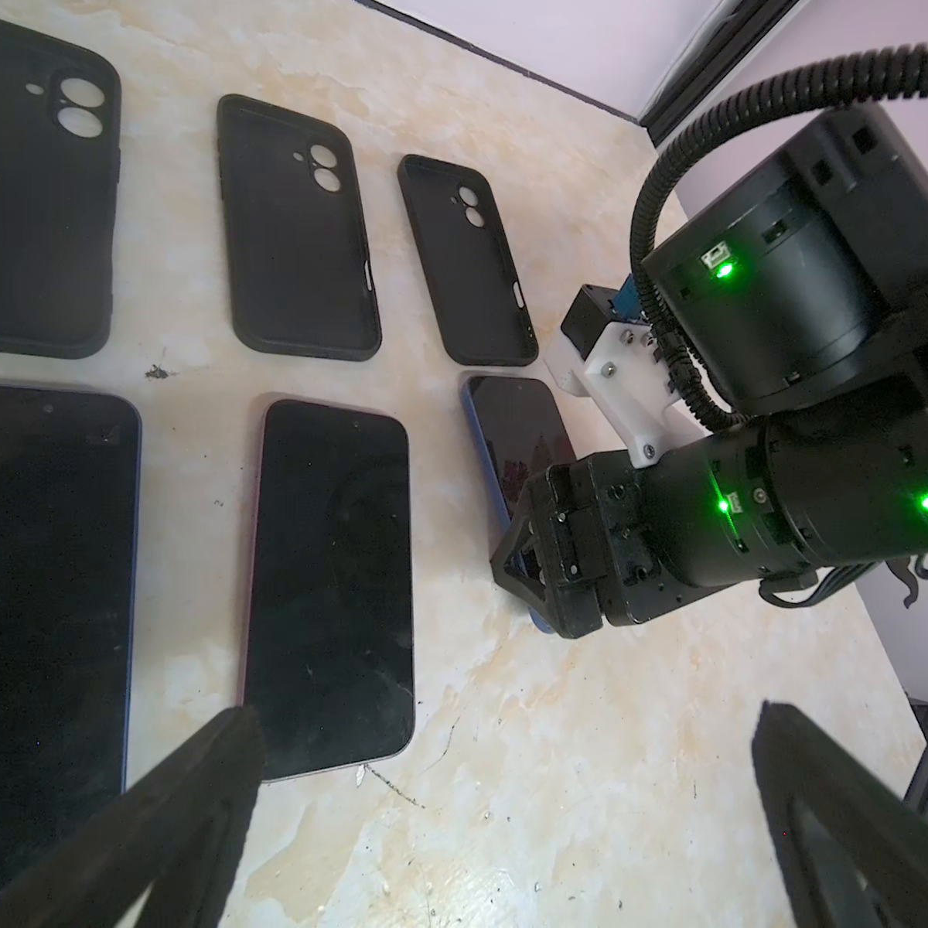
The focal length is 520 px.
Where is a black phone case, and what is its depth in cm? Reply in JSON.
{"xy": [304, 304], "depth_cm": 27.3}
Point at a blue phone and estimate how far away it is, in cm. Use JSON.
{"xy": [515, 420], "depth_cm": 32.7}
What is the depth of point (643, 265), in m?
0.16
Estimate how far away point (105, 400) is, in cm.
20.0
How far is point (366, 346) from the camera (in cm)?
28.6
